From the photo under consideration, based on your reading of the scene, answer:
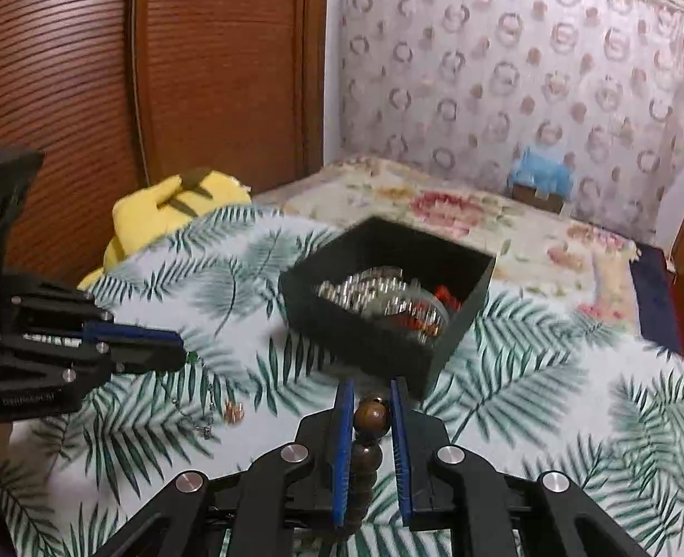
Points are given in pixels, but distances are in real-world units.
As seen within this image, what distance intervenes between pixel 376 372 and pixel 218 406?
0.118 m

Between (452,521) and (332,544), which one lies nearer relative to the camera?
(452,521)

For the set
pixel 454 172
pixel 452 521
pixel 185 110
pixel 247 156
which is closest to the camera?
pixel 452 521

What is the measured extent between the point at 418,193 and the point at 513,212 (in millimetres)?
385

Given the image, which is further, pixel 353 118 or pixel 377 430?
pixel 353 118

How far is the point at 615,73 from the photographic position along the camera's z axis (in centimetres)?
116.1

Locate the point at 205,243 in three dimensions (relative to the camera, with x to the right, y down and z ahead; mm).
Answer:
(-177, -47, 415)

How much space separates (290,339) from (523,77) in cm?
203.5

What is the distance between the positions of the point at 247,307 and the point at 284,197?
86.5cm

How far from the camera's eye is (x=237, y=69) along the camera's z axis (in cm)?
96.6

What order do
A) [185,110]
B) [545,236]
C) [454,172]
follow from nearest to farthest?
[185,110] → [545,236] → [454,172]

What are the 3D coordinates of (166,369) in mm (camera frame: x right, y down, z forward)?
(-98, 48, 165)

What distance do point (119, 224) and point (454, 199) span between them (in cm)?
112.0

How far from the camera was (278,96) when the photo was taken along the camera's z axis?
3.872 feet

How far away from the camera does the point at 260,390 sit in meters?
0.235

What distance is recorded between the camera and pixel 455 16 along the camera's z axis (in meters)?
1.503

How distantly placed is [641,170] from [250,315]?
2.148 meters

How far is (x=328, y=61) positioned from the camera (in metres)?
2.029

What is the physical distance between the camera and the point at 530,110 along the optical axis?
159.0cm

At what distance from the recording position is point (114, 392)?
22.8 centimetres

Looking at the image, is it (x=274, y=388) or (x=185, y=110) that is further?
(x=185, y=110)

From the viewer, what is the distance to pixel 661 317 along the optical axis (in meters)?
0.661

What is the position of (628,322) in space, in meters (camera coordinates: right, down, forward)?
(0.756, 0.102, 0.660)
